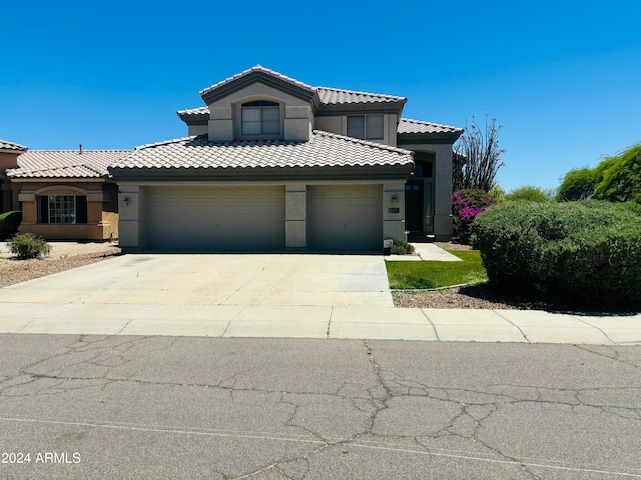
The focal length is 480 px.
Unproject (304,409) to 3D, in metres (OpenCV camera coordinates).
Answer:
(-0.15, 1.66, 4.75)

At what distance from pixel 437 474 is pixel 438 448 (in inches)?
15.6

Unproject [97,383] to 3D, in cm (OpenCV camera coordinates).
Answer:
(-251, 162, 545)

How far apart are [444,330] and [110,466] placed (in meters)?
5.42

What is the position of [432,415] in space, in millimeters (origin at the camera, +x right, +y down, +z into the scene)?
(1063, 1673, 4613)

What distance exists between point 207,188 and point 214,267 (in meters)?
5.25

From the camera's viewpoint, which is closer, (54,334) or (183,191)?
(54,334)

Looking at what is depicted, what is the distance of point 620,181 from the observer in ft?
73.9

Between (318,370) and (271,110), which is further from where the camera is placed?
(271,110)

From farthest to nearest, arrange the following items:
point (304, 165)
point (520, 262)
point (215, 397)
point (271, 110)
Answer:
point (271, 110), point (304, 165), point (520, 262), point (215, 397)

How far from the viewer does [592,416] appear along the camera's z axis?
4586mm

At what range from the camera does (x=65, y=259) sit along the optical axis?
16844mm

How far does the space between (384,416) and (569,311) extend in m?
5.98

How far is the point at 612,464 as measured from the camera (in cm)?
371

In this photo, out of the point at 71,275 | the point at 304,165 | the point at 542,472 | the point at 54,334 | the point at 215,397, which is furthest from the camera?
the point at 304,165

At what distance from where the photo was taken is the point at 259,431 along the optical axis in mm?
4273

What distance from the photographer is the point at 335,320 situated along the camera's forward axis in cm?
840

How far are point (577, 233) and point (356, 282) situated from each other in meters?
4.96

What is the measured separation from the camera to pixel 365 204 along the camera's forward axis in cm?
1838

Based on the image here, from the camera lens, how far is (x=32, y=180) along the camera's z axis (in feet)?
79.3

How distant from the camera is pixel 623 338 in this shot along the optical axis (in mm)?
7336

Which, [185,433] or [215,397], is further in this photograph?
[215,397]

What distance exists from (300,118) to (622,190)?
1504 cm
